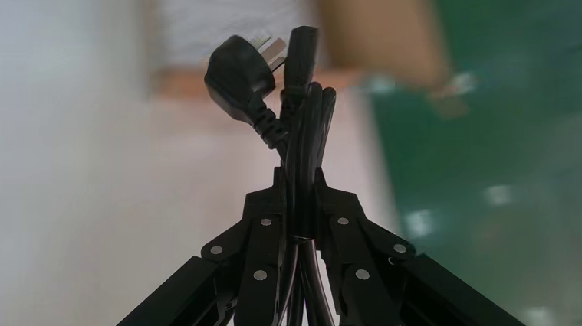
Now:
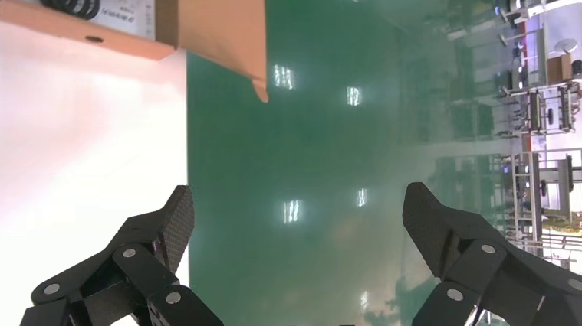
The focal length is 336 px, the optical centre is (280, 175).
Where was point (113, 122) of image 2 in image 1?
hidden
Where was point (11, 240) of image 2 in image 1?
out of view
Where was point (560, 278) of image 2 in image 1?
on the gripper
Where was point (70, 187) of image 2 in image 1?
hidden
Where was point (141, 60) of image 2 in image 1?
hidden
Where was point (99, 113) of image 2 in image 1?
hidden
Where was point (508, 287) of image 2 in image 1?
on the gripper
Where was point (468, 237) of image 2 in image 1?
on the gripper
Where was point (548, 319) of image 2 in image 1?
on the gripper
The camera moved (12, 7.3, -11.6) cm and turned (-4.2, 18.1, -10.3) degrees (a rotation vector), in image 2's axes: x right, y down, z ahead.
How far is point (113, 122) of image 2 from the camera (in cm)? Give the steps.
In image 1: hidden, so can't triangulate
Depth by eye ≈ 41.1 cm
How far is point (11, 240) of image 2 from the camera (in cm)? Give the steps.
In image 1: out of view, so can't triangulate
Depth by eye ≈ 33.8 cm
